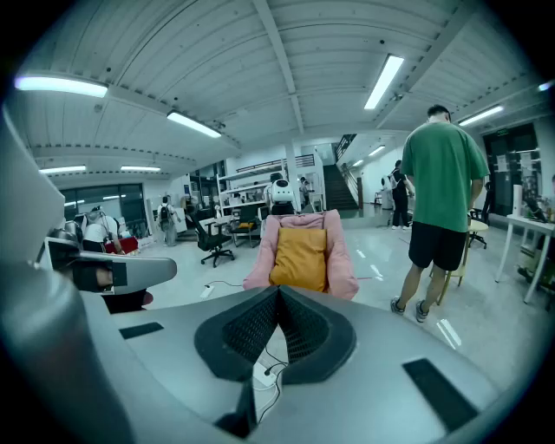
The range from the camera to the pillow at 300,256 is 0.84 m.
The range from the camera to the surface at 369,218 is 3.32 m.
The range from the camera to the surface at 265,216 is 2.51 m.
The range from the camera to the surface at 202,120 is 2.04 m.
